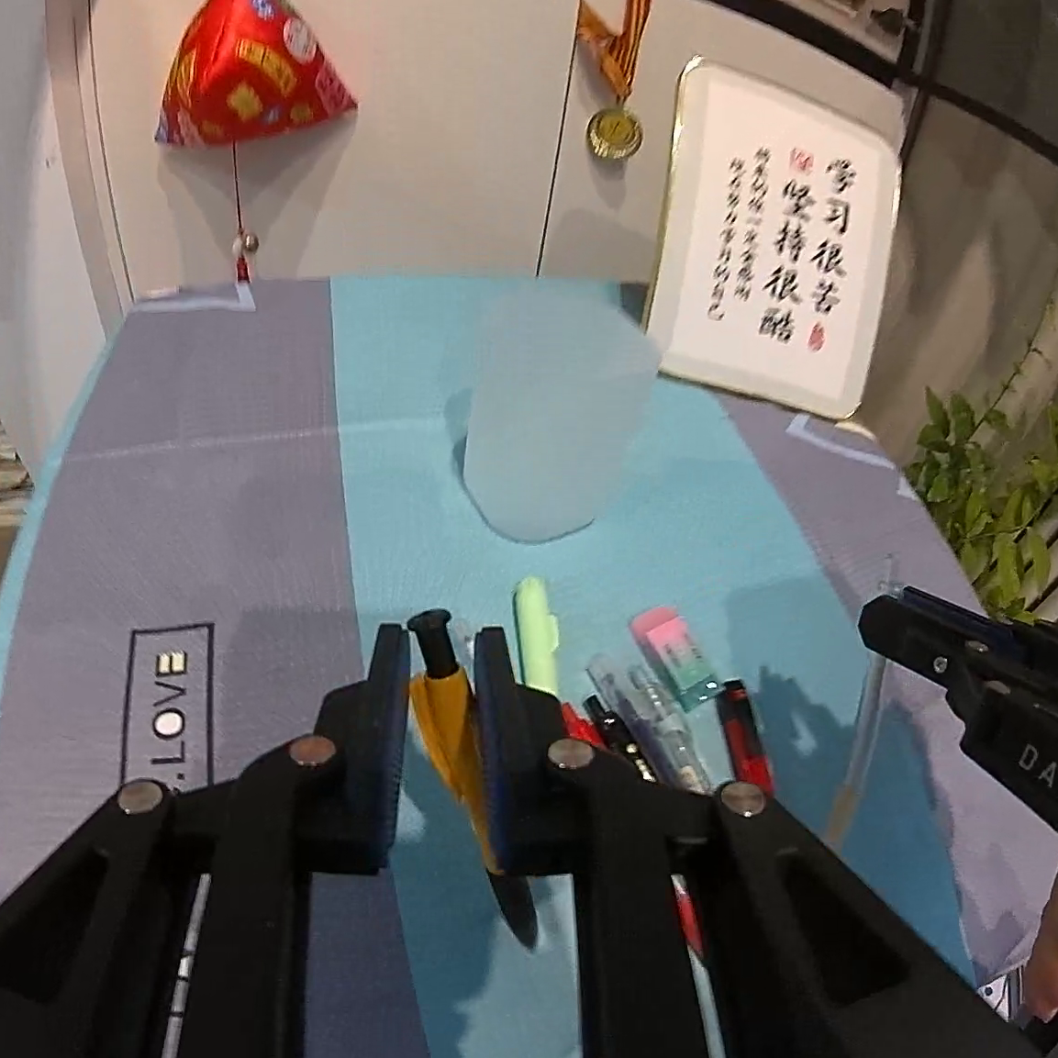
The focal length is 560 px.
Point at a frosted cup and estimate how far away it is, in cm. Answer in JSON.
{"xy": [556, 416], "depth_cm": 20.8}
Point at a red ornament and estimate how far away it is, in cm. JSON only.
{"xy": [249, 62], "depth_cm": 32.7}
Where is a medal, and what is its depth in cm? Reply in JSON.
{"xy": [616, 129], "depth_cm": 51.3}
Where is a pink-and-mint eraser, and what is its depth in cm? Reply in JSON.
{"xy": [671, 647], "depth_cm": 22.1}
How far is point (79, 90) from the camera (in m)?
0.383
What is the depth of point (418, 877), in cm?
16.2
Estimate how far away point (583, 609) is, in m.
0.243
